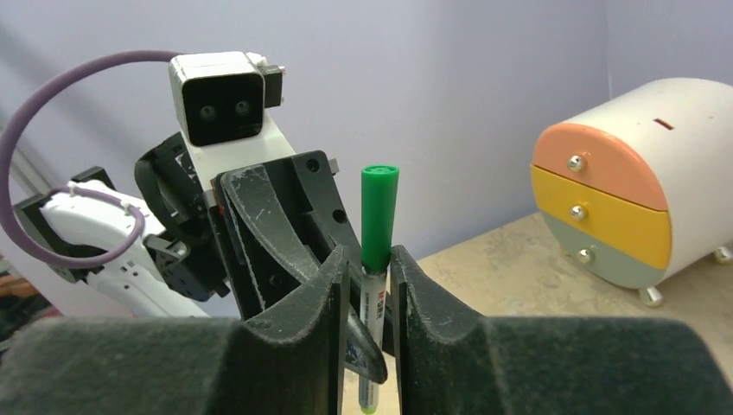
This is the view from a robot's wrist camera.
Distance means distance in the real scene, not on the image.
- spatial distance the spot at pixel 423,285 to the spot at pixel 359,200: 65 cm.
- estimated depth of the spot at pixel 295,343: 6 cm.
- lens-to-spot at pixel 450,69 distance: 67 cm.
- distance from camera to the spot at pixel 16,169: 62 cm.
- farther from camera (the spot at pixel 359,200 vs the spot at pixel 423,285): The spot at pixel 359,200.
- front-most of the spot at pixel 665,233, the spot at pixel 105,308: The spot at pixel 665,233.
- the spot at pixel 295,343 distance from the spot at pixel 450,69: 69 cm.
